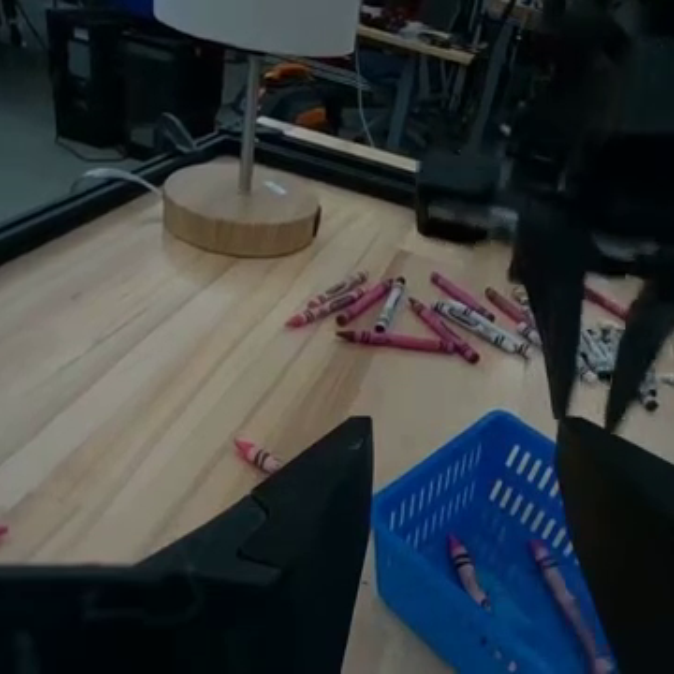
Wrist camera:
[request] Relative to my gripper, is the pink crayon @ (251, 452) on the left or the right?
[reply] Left, that's it.
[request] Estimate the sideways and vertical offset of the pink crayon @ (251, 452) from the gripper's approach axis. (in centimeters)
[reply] Move 10.4 centimeters to the left and 11.7 centimeters down.
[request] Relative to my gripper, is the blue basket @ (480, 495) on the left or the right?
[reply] Right, that's it.
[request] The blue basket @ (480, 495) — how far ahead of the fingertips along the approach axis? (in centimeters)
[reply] About 19.2 centimeters along the axis.
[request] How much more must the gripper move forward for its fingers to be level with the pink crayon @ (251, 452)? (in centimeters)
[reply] Approx. 20.0 centimeters.
